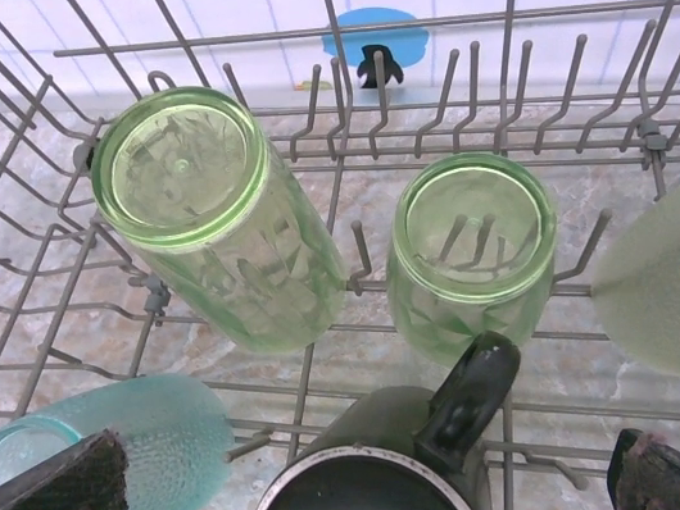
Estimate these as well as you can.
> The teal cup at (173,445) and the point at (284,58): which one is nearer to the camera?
The teal cup at (173,445).
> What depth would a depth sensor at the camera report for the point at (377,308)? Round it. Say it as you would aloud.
Thirty-three centimetres.
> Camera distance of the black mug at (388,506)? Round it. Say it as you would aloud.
Fifteen centimetres.
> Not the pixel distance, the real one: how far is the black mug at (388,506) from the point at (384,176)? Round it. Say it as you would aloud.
Twenty-seven centimetres.
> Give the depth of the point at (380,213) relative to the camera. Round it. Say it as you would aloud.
Thirty-seven centimetres.
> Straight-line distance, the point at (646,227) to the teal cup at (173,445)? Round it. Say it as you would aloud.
Twenty-two centimetres.
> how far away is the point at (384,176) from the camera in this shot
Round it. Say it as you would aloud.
Thirty-eight centimetres.
